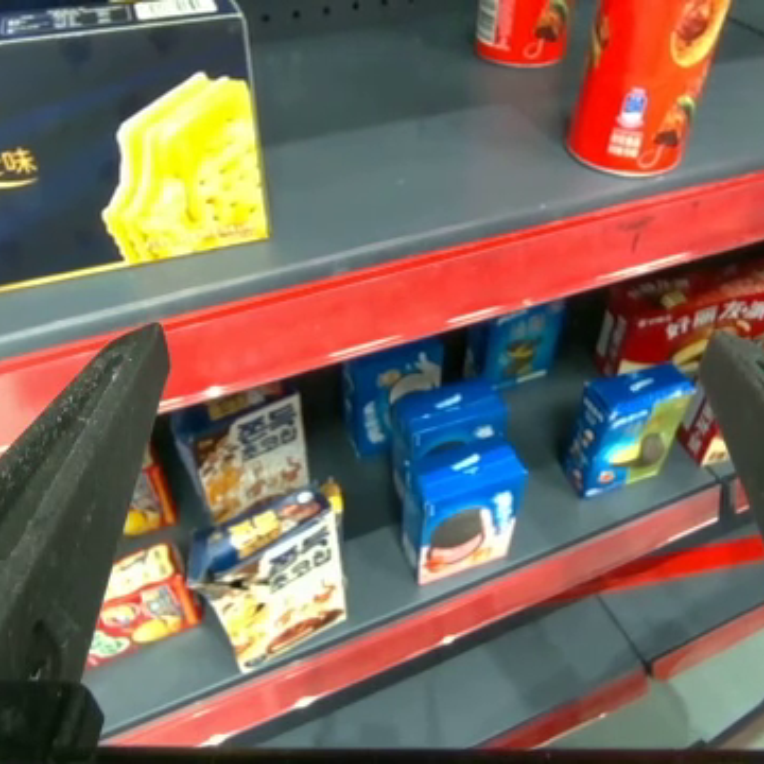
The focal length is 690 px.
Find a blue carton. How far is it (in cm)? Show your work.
Location: (514, 340)
Opposite edges: (466, 362), (558, 335)
Apparent size = √((558 - 466)² + (362 - 335)²) = 96 px
Physical size ≈ 11.3 cm
Depth = focal length · physical size / apparent size = 690 · 11.3 / 96 = 81.2 cm
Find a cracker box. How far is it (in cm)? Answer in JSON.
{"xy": [37, 134], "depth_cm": 20.4}
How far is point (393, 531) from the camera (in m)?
0.69
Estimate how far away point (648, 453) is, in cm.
72.9
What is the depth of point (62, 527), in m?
0.08
